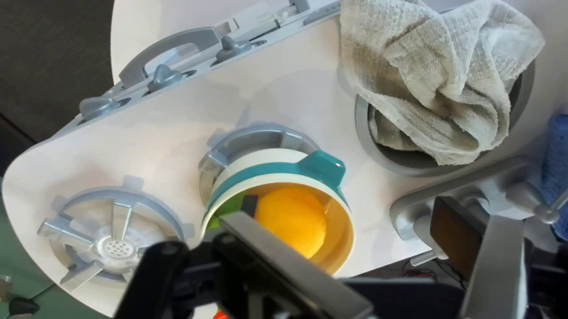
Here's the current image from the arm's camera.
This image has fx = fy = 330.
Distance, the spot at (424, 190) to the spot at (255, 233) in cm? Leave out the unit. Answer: 28.9
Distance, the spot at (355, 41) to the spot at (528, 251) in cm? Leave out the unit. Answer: 20.1
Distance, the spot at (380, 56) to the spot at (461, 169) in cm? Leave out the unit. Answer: 16.0
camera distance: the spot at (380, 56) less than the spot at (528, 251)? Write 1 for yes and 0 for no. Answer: 0
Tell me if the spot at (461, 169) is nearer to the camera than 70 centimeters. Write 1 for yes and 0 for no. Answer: 1
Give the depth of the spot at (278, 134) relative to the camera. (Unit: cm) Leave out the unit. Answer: 28.8
